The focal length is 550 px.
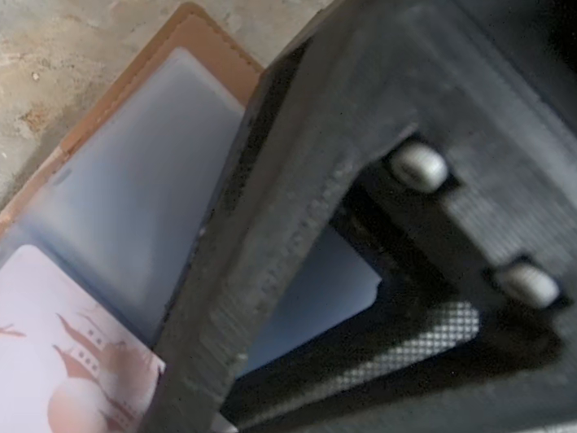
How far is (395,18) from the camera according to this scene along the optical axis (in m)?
0.080

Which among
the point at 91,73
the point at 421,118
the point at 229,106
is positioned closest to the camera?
the point at 421,118

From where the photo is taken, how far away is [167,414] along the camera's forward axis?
96 mm

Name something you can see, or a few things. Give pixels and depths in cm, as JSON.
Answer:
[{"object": "blossom card", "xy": [13, 422], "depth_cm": 9.1}]

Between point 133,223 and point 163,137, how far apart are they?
0.026 m

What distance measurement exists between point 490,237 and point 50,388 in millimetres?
76

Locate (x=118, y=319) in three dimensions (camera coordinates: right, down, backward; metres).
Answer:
(-0.036, 0.021, -0.114)

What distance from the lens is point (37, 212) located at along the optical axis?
11.1 centimetres

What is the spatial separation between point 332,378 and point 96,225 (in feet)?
0.188

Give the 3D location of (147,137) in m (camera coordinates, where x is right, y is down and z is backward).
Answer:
(-0.035, -0.019, -0.139)

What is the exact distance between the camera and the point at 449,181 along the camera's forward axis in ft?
0.286

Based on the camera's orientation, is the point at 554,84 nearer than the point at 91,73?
Yes

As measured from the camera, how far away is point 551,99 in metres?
0.084

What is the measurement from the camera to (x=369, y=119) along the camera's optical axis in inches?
3.28

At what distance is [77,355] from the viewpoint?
0.342 feet

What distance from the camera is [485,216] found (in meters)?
0.087

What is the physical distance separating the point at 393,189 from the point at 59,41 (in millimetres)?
90

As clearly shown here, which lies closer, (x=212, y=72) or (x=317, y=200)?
(x=317, y=200)
